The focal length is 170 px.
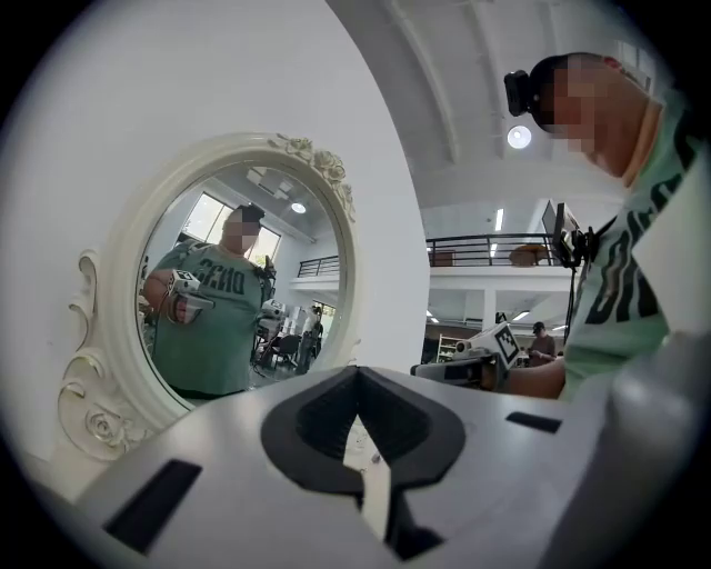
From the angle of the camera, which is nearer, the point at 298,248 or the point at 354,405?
the point at 354,405

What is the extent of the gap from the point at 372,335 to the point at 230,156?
0.621 meters

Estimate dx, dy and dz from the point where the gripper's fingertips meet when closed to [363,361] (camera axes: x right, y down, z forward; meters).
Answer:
(0.024, 0.206, 0.427)

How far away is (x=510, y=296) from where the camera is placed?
107.33 inches

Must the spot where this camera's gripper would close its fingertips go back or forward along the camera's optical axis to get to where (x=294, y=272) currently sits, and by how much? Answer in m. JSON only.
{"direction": "forward", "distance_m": 0.285}

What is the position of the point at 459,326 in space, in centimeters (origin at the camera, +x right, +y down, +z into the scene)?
(354.4, 138.5, 505.1)

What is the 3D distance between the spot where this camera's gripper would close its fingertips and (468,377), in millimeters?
183

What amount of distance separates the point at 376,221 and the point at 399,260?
0.974 ft

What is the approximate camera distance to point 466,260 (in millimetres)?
3236

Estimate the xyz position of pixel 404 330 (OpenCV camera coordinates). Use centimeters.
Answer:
(29.5, 26.6, 94.1)

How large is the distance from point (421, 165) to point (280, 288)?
5221 mm

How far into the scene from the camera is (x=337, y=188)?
403mm

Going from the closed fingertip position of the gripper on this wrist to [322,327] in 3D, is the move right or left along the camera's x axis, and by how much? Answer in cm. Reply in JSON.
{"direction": "left", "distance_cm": 9.5}

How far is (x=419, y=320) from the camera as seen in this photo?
1.320m

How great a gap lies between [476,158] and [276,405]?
561.0 centimetres

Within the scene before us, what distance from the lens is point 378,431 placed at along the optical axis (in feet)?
0.261

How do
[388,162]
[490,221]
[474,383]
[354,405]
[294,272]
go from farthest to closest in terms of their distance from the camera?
[490,221] > [388,162] > [294,272] > [474,383] > [354,405]

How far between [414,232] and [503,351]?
1139mm

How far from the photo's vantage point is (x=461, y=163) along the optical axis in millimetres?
3442

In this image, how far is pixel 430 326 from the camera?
5.634 meters

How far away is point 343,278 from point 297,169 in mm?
310

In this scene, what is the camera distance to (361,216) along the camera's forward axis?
0.525 m

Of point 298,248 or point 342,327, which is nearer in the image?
point 298,248

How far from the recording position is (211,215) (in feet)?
0.750

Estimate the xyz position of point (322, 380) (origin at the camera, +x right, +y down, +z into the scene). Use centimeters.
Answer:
(-1.8, 5.4, 8.6)

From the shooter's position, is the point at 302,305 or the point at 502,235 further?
the point at 502,235

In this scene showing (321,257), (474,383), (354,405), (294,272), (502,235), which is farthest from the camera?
(502,235)
